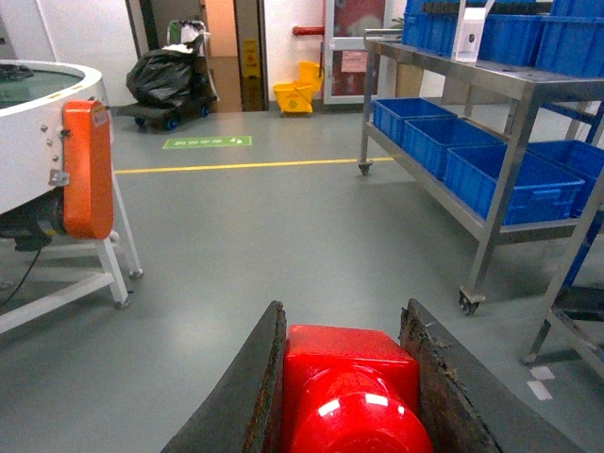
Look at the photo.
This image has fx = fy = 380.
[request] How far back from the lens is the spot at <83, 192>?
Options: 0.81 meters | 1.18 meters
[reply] 1.18 meters
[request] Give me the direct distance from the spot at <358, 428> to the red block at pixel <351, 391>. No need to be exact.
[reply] 0.01 meters
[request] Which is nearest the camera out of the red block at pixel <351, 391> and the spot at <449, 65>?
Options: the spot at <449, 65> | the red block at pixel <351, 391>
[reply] the red block at pixel <351, 391>
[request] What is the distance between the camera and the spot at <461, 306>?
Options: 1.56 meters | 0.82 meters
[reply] 1.56 meters
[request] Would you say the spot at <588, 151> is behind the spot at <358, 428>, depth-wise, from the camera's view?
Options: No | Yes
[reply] Yes
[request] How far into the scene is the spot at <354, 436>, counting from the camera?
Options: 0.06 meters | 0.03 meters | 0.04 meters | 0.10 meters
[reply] 0.06 meters
